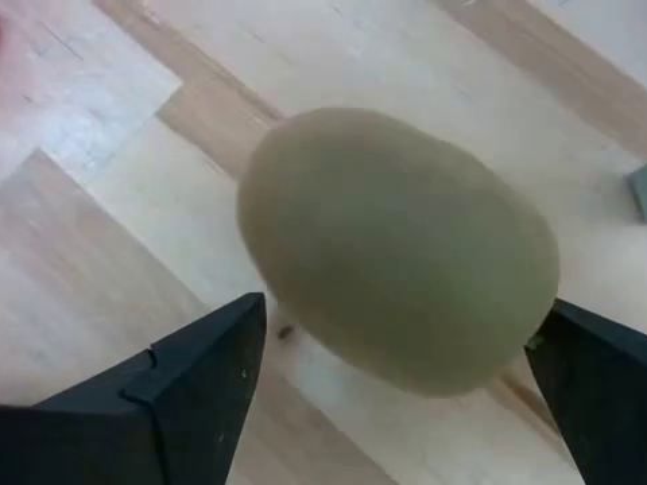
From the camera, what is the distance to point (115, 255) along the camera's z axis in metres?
0.132

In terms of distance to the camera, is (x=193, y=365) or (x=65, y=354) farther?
(x=65, y=354)

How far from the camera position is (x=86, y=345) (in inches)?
5.12

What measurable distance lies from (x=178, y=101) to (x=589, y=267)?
129 mm

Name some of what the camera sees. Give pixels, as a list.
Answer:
- kiwi (396, 249)

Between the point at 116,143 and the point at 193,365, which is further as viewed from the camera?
the point at 116,143

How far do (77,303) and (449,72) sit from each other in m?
0.128

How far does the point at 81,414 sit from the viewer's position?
4.9 centimetres

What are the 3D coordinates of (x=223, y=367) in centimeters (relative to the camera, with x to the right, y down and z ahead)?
(-1.8, 2.3, 8.2)

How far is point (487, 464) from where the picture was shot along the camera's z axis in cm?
11.2

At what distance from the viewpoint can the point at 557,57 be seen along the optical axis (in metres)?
0.123

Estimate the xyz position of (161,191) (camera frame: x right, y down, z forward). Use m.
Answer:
(-0.047, -0.015, 0.133)

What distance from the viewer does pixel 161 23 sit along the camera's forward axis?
140mm

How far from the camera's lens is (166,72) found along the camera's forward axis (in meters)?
0.138

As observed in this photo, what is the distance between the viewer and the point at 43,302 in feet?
0.437

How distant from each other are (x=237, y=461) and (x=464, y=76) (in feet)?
0.414

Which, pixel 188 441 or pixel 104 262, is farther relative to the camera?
pixel 104 262

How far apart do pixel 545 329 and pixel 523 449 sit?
41 mm
